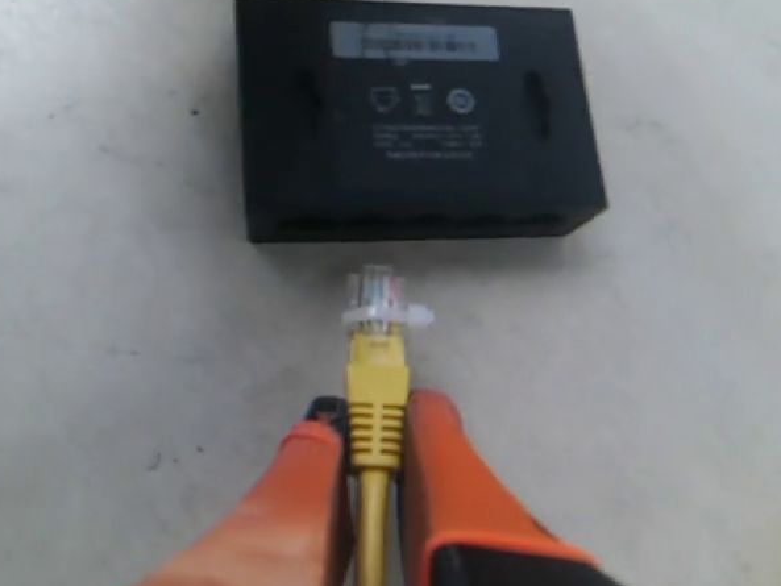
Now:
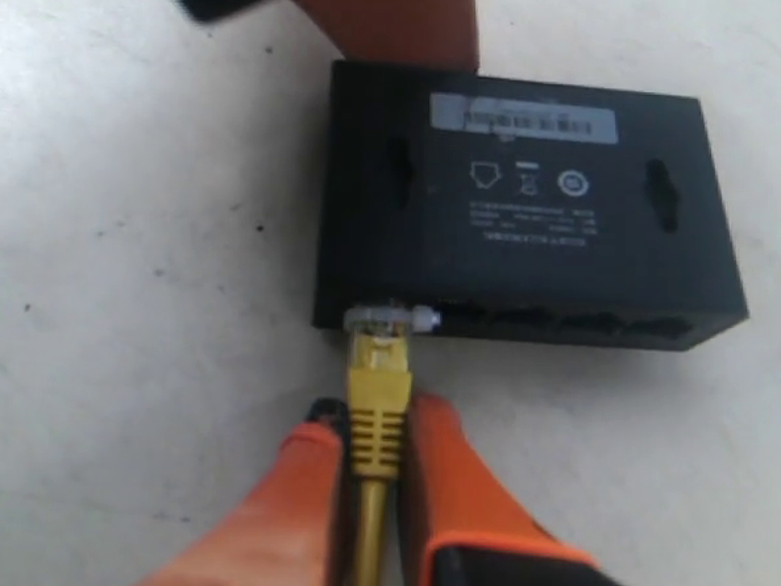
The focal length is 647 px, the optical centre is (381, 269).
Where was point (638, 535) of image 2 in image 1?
[530, 367]
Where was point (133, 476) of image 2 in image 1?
[89, 319]
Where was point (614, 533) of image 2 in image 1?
[509, 366]
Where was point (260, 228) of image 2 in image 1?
[195, 112]
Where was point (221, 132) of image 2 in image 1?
[158, 26]
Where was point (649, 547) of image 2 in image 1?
[540, 377]
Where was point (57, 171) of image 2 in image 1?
[9, 63]
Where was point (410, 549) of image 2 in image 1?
on the gripper
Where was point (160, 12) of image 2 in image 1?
out of view
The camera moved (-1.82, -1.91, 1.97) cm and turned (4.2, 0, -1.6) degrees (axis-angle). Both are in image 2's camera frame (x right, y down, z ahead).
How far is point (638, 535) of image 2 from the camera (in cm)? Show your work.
Same point in image 1: (530, 367)
Lens distortion: small
With the camera's turn undone = (530, 367) rotated by (-4.2, 0, 1.6) degrees = (529, 420)
Parallax in y = 420 − 535 = -115 px
Pixels from centre = 420 − 269 = 151 px
Depth = (focal length × move down − pixels from centre × move ahead) / parallax = (647 × (-1.91) − 151 × 1.97) / (-115) = (-1235.77 − 297.47) / (-115) = -1533.24 / (-115) = 13.3 cm
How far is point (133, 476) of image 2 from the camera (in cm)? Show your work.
Same point in image 1: (89, 319)
Lens distortion: small
With the camera's turn undone = (89, 319) rotated by (-4.2, 0, 1.6) degrees = (85, 359)
Parallax in y = 359 − 476 = -117 px
Pixels from centre = 359 − 269 = 90 px
Depth = (focal length × move down − pixels from centre × move ahead) / parallax = (647 × (-1.91) − 90 × 1.97) / (-117) = (-1235.77 − 177.3) / (-117) = -1413.07 / (-117) = 12.1 cm
